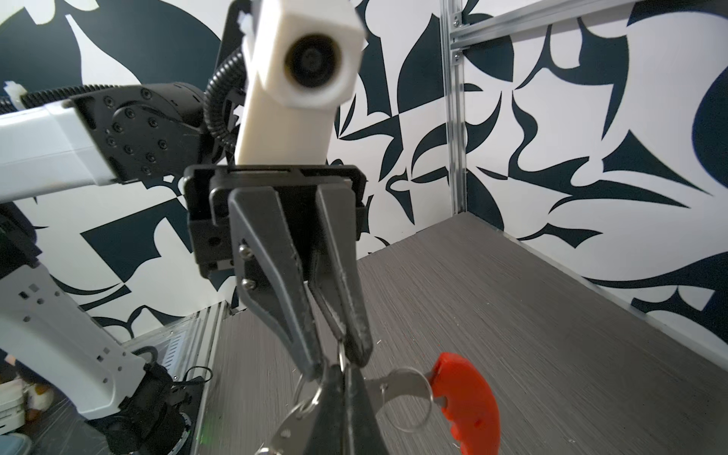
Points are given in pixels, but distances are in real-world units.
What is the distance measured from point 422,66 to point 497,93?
18.0 cm

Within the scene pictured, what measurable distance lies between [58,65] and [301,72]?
0.617m

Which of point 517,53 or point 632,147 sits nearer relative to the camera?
point 632,147

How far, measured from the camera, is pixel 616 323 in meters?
0.388

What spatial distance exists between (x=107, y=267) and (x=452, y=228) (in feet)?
2.772

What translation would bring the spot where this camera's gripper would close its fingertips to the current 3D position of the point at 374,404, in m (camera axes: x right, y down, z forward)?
(0.015, 0.035, 0.039)

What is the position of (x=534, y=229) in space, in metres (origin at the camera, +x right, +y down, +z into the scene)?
(0.416, -0.001, 0.566)

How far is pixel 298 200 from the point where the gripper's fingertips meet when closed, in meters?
0.078

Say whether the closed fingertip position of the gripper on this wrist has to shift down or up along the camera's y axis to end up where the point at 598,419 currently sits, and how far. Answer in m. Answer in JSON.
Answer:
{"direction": "down", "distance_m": 0.164}

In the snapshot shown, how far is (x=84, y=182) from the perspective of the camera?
7.59 inches

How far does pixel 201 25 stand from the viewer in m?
0.462

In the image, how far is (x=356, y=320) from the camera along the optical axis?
9.9cm

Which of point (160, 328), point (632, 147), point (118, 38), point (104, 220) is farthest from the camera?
point (160, 328)

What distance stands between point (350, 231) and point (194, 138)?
139mm

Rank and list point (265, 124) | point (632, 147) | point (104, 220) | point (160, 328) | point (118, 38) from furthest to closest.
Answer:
point (160, 328) → point (104, 220) → point (118, 38) → point (632, 147) → point (265, 124)

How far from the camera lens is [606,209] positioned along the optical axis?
420mm

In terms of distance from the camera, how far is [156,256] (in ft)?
1.986

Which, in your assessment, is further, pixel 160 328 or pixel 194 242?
pixel 160 328

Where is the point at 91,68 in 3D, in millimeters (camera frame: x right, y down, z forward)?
(-447, -267, 444)

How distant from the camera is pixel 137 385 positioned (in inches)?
14.27

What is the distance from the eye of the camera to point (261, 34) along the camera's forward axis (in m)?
0.086

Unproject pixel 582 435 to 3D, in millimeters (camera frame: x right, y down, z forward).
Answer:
(280, 227, 302)

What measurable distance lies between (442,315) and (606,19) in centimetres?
46.9

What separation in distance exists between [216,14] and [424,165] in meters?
0.554

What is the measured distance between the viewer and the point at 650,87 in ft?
1.070

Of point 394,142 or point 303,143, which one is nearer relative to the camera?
point 303,143

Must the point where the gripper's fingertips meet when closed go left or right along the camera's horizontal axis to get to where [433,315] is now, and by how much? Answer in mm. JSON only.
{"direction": "right", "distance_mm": 166}
